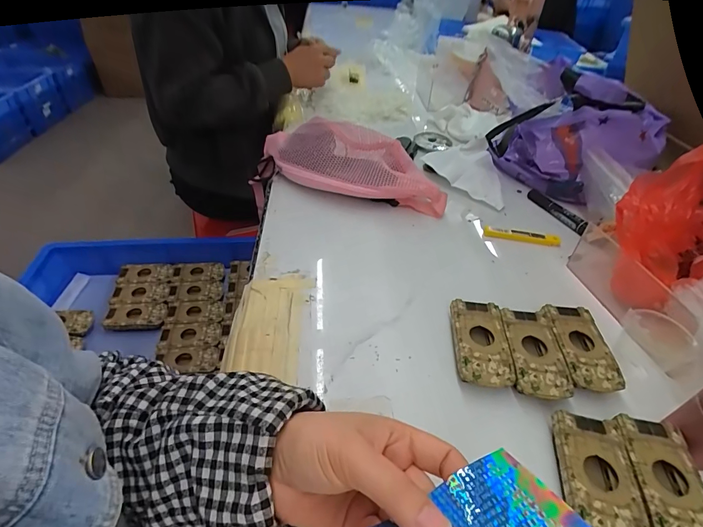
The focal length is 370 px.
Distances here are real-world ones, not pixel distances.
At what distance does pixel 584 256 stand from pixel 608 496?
0.323m

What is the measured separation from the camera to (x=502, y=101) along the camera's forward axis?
0.819 meters

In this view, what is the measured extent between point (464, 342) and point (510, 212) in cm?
30.1

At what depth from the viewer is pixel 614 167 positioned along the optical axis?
1.722 feet

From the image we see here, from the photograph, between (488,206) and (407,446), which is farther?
(488,206)

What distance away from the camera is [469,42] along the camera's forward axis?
1104 mm

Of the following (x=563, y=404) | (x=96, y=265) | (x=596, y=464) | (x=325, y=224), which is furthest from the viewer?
(x=96, y=265)

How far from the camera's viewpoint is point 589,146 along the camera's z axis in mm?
560

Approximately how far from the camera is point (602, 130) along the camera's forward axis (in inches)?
21.56

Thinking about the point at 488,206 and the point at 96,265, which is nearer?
the point at 488,206

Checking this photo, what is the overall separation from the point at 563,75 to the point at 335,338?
61.3 centimetres

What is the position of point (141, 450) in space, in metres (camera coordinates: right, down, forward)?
(-0.138, 0.123, 0.245)

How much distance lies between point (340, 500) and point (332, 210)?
402 millimetres

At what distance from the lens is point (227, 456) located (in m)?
0.210

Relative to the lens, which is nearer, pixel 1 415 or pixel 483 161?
pixel 1 415

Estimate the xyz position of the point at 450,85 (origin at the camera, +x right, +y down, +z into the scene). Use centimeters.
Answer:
(28.1, -50.7, 105.8)

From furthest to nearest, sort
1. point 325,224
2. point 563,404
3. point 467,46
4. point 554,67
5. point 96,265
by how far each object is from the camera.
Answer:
1. point 467,46
2. point 96,265
3. point 554,67
4. point 325,224
5. point 563,404

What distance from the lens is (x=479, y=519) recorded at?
178mm

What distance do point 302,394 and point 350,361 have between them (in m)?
0.137

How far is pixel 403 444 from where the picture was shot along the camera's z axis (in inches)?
8.88

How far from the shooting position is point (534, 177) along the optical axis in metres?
0.626

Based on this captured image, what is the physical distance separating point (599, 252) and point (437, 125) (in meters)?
0.478

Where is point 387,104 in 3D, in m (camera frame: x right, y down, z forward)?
(0.087, -0.382, 0.894)
